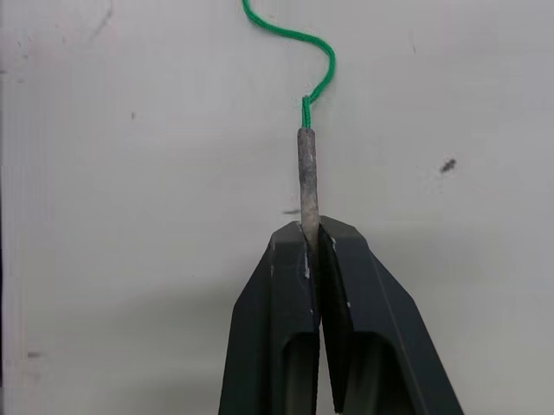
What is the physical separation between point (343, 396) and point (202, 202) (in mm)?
80

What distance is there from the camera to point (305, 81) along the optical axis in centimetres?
13.5

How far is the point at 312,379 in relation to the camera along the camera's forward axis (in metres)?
0.061

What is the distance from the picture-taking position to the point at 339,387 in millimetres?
68

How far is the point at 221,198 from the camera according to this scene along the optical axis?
0.125 meters

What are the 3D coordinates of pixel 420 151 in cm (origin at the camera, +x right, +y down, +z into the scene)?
(5.6, -2.1, 13.1)

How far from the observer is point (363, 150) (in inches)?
5.06

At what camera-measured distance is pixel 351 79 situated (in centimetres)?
13.5

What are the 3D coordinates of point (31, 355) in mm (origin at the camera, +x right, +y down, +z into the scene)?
(-84, 52, 116)

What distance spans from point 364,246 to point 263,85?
3.43 inches

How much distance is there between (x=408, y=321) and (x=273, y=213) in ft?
0.220

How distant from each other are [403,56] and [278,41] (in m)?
0.052

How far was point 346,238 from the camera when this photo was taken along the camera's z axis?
0.253ft

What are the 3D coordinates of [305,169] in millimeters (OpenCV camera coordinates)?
(9, -11, 106)

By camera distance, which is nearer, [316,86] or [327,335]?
[327,335]

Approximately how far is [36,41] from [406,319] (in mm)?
176

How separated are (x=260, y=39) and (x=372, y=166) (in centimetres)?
7.0

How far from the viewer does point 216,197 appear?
4.91 inches

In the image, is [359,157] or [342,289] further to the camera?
[359,157]

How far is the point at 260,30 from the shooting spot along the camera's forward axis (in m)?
0.140

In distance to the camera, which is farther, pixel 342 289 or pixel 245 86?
pixel 245 86
